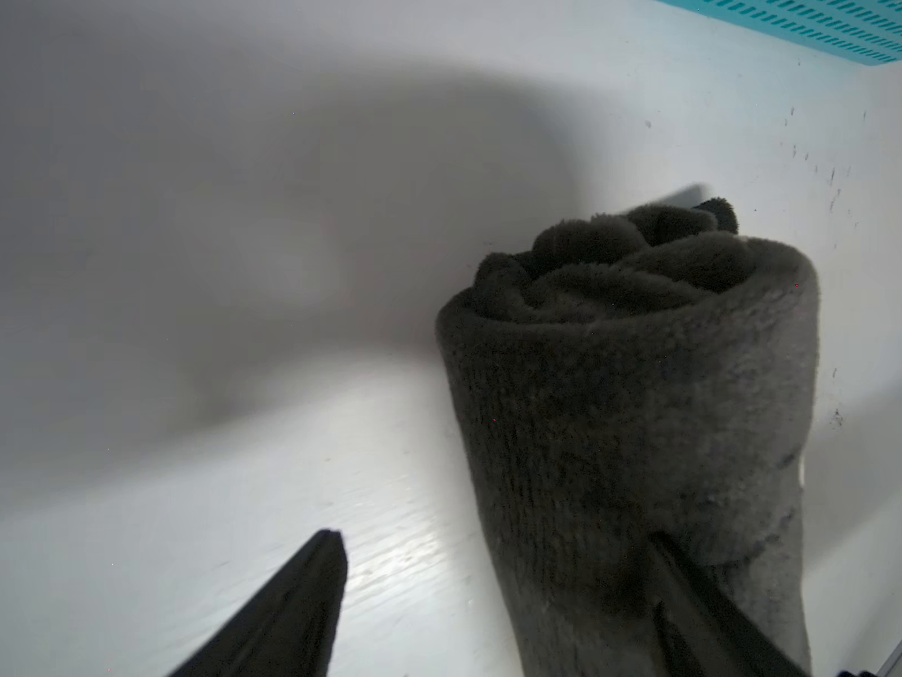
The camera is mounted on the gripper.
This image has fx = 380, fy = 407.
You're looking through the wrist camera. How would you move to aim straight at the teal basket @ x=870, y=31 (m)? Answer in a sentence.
Adjust 0.237m to the right and 0.139m up.
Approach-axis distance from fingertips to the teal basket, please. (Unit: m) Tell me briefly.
Around 0.230m to go.
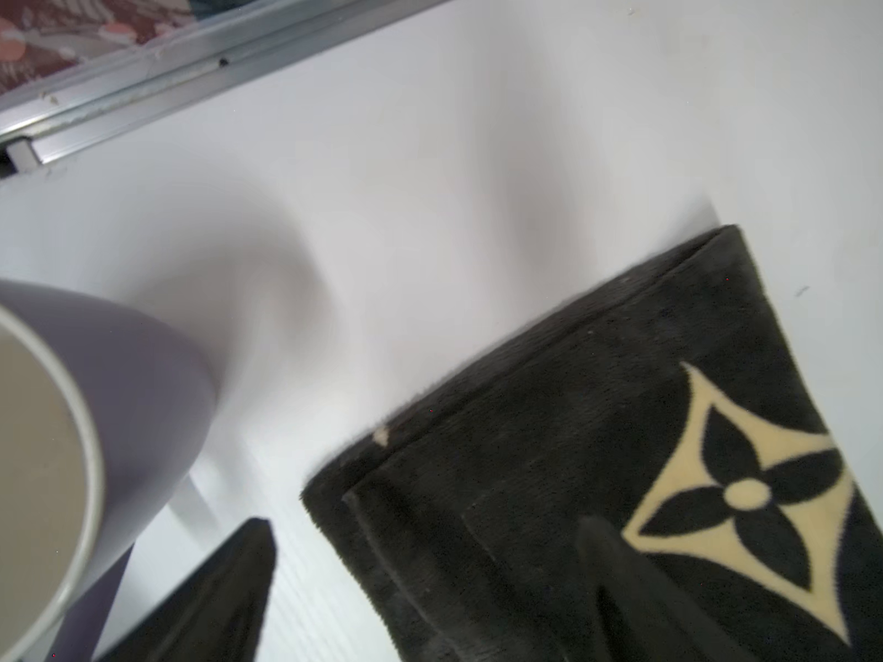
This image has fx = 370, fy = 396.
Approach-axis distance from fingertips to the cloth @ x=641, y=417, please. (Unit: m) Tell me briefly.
Around 0.105m to go.
